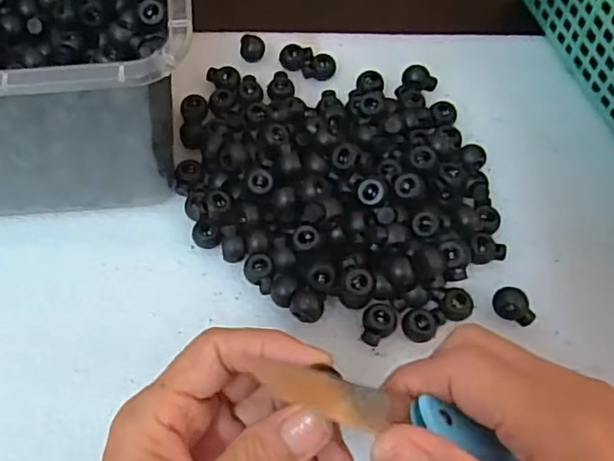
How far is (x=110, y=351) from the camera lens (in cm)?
31.5

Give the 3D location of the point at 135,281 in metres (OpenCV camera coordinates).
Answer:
(-0.097, 0.029, 0.332)

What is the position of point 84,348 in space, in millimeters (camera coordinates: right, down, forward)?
(-121, 64, 315)

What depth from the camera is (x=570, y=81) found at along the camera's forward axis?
415mm

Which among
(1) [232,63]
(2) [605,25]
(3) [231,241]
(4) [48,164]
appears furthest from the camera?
(1) [232,63]

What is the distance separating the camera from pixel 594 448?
194 mm

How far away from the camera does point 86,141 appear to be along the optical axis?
293 mm

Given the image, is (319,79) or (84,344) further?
(319,79)

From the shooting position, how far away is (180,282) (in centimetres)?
33.5

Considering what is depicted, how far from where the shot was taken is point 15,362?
0.310 metres

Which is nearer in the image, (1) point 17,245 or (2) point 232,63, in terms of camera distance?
(1) point 17,245

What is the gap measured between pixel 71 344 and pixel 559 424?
0.238 metres

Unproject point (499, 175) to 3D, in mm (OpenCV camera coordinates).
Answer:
(118, -34, 384)

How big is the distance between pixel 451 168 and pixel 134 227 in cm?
18.8

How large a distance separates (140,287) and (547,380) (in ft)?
0.691

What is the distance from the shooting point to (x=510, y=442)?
0.670 ft

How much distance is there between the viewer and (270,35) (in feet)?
1.369

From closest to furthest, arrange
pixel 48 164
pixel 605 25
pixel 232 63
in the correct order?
pixel 48 164 < pixel 605 25 < pixel 232 63

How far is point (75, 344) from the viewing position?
0.316m

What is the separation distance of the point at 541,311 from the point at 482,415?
15.7 centimetres

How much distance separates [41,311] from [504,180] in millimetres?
286

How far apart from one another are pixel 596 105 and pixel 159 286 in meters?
0.297

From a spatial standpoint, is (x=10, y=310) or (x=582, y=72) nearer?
(x=10, y=310)
